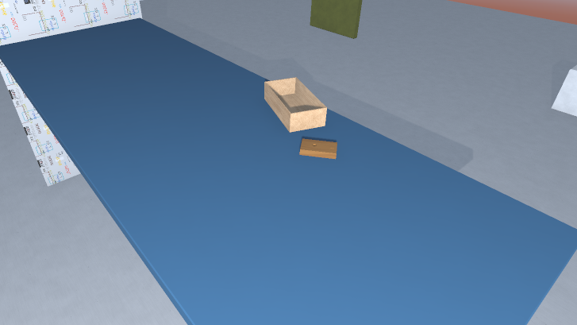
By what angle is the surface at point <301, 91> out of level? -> 89°.
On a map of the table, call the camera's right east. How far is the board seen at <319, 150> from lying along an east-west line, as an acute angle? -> 8°.
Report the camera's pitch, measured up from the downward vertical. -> 54°.
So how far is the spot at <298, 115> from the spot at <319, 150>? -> 4.6 inches.
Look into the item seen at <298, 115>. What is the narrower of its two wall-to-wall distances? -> 3.6 inches.
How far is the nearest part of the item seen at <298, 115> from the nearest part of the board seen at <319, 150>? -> 2.2 inches.
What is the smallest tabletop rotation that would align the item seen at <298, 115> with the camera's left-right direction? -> 68°.
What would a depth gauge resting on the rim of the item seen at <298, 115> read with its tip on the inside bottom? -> 1.9 inches.
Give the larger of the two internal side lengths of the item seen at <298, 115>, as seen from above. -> 7.4 inches.
